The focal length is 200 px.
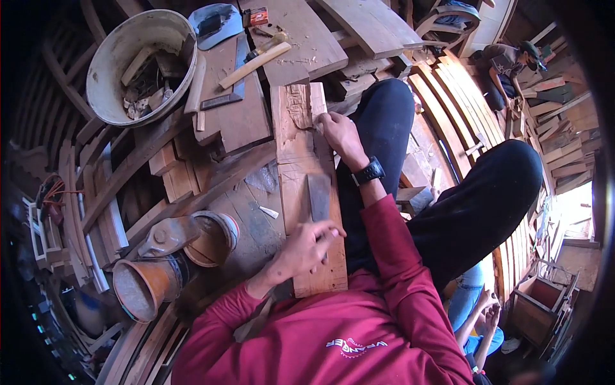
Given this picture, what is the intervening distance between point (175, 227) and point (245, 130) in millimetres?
502

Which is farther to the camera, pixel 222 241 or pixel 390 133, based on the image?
pixel 222 241

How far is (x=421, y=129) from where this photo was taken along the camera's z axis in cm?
107.6

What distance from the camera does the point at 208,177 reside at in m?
0.589

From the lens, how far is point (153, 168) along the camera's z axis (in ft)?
1.699

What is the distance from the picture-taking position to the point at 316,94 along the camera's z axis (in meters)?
0.392

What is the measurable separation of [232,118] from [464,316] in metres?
0.967

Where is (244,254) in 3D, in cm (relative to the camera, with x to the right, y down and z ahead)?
(-35.3, 33.6, 108.1)

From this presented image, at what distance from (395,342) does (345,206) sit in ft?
0.929

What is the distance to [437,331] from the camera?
20.4cm

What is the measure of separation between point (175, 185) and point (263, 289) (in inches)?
19.44

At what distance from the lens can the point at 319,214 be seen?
14.40 inches

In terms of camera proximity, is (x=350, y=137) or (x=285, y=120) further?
(x=285, y=120)

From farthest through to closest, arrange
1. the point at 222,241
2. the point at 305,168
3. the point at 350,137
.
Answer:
the point at 222,241 > the point at 305,168 > the point at 350,137

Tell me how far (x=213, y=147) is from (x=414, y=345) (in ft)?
2.324

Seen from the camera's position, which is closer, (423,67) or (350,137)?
(350,137)

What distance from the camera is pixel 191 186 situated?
57.6 cm

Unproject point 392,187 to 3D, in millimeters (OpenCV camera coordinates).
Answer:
(185, -21, 391)

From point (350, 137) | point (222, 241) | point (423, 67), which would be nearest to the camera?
point (350, 137)

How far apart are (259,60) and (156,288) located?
911 mm

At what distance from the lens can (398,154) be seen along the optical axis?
1.241ft

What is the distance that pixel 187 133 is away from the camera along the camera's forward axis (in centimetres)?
50.7

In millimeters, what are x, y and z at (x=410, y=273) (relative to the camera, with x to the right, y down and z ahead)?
(195, 142, 310)
